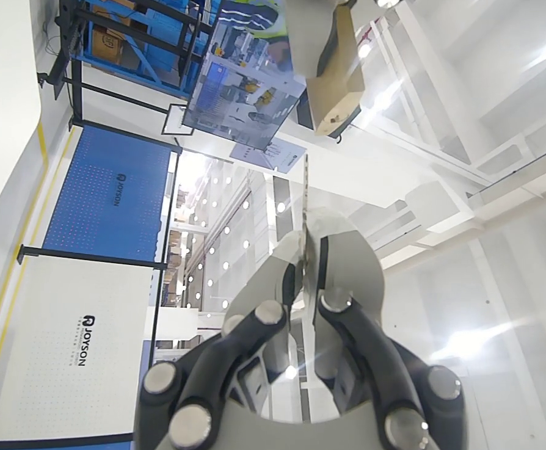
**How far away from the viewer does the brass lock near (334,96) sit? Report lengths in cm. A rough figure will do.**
12 centimetres.

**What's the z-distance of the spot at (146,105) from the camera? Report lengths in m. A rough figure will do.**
2.74 metres.

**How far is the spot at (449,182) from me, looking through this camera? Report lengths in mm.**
3753 millimetres.

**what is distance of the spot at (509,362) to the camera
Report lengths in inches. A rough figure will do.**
137 inches.

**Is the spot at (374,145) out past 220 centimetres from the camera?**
Yes.

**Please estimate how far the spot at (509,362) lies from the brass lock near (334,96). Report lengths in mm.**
4903 millimetres.

